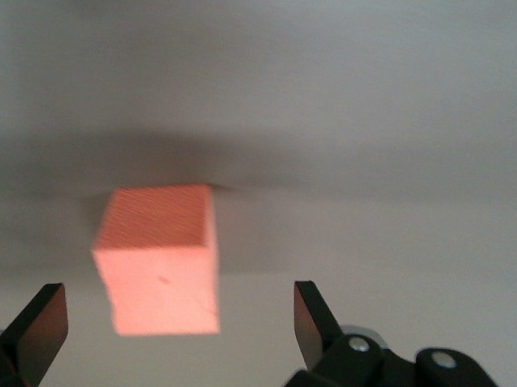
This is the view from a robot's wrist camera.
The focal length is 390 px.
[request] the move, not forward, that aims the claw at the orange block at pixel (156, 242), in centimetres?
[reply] left 1.5, then up 0.6
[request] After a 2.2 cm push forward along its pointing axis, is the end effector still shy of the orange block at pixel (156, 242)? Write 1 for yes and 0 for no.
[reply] 1
